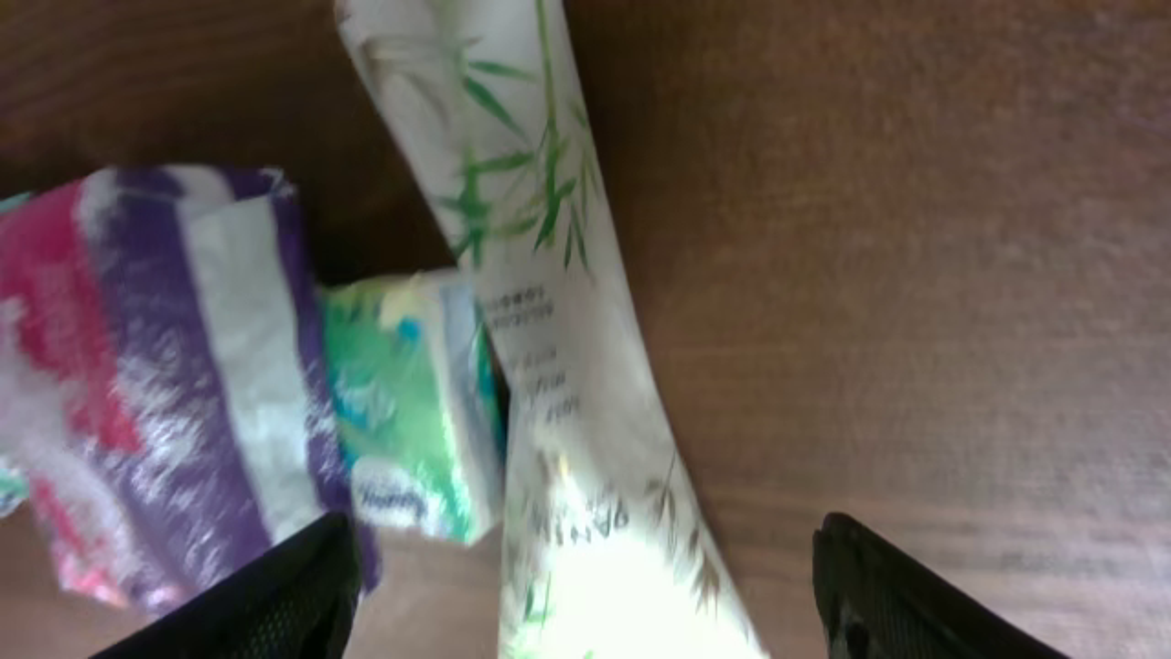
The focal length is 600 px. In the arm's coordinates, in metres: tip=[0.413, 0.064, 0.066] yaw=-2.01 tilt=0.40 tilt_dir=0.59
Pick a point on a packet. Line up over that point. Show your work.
Packet: pixel (615, 588)
Going straight down, the gripper lands at: (650, 437)
Offset right in the picture ≈ -0.002 m
Offset up in the picture ≈ -0.031 m
Picture right, in the arm's axes = (cos(yaw), sin(yaw)) = (cos(-2.01), sin(-2.01)) = (-0.425, -0.905)
Picture up, in the arm's axes = (-sin(yaw), cos(yaw)) = (0.905, -0.425)
Move = offset right * picture right + offset up * picture up = -0.002 * (-0.425, -0.905) + (-0.031) * (0.905, -0.425) = (-0.027, 0.015) m
New position = tip + move = (0.413, 0.064) + (-0.027, 0.015) = (0.386, 0.079) m
Length of the move = sqrt((-0.027)^2 + 0.015^2) = 0.031 m
Already lined up (within 0.02 m)? 0.031 >= 0.02, so no
